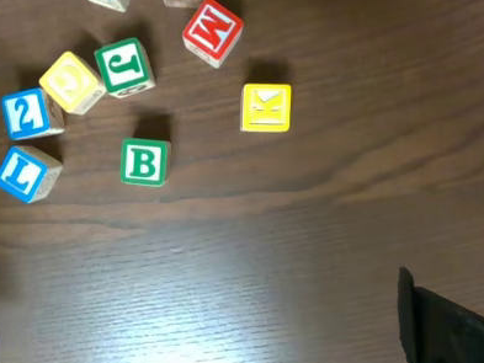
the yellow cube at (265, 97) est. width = 31mm
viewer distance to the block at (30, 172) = 276mm
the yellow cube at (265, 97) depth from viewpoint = 260mm
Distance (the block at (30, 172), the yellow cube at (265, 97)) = 167mm
